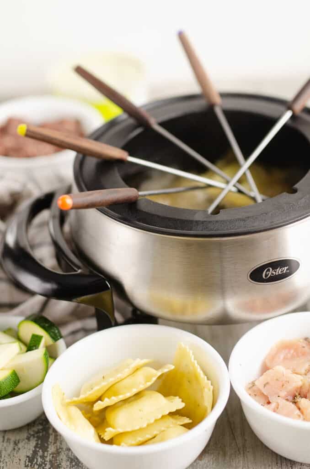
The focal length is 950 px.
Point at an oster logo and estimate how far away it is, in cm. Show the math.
Pixel: (274, 271)
Endpoints: (248, 277), (299, 264)
Apparent size = sqrt((299 - 248)**2 + (277 - 264)**2) = 53 px
Physical size ~ 3.5 cm
Depth = focal length * physical size / apparent size = 950 * 3.5 / 53 = 62.7 cm
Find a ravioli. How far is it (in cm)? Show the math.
Pixel: (106, 381)
Endpoints: (68, 403), (150, 360)
Apparent size = sqrt((150 - 68)**2 + (403 - 360)**2) = 93 px
Physical size ~ 6.0 cm
Depth = focal length * physical size / apparent size = 950 * 6.0 / 93 = 61.3 cm
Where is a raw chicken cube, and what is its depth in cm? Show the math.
Pixel: (279, 384)
Endpoints: (255, 382), (301, 385)
Apparent size = sqrt((301 - 255)**2 + (385 - 382)**2) = 46 px
Physical size ~ 3.0 cm
Depth = focal length * physical size / apparent size = 950 * 3.0 / 46 = 62.0 cm
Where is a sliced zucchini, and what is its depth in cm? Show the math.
Pixel: (30, 369)
Endpoints: (16, 392), (42, 348)
Apparent size = sqrt((42 - 16)**2 + (392 - 348)**2) = 51 px
Physical size ~ 3.4 cm
Depth = focal length * physical size / apparent size = 950 * 3.4 / 51 = 63.3 cm
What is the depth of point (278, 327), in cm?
64.2
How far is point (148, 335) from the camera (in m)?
0.644
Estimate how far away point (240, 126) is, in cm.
73.7
